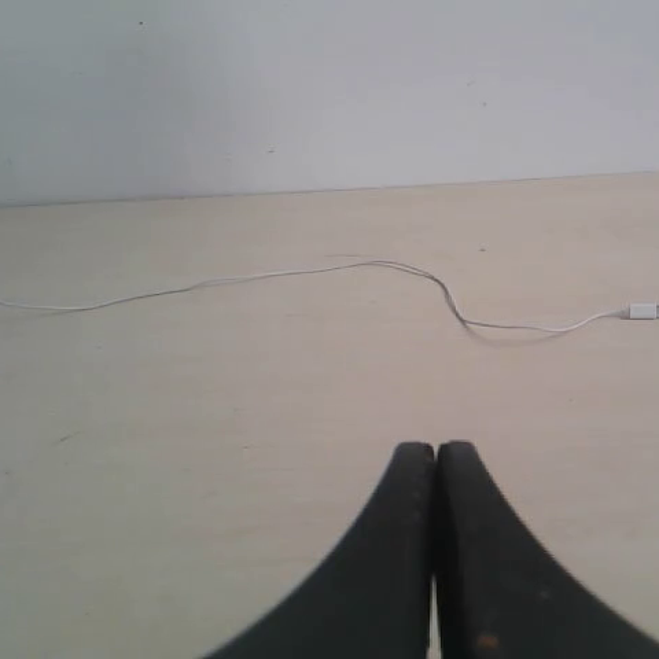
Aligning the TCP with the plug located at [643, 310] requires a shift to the right.
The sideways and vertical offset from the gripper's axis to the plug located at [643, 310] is 16 cm to the right and 10 cm down.
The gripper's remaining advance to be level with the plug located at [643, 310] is 36 cm.
